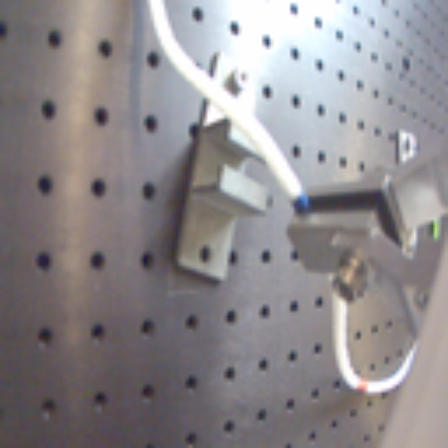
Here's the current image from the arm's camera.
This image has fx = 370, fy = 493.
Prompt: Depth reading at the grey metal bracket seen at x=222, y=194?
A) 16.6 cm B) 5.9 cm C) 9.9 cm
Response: A) 16.6 cm

